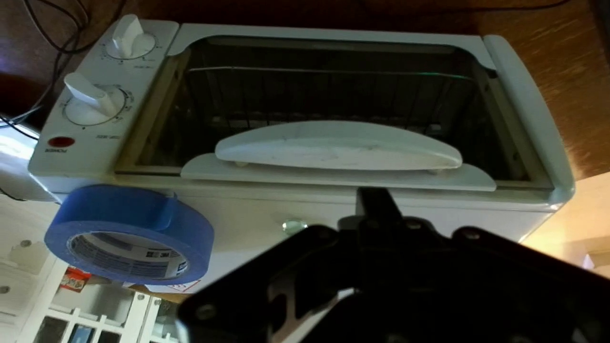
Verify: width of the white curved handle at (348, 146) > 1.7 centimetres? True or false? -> True.
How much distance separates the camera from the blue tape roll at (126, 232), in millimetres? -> I'd estimate 215 millimetres.
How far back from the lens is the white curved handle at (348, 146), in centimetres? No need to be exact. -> Approximately 19 centimetres.
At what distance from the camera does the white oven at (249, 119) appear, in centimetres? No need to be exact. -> Somewhere near 38 centimetres.
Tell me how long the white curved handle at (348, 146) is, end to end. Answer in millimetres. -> It measures roughly 140 millimetres.
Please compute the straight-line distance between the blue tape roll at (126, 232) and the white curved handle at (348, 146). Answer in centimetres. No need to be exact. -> About 15 centimetres, straight-line.
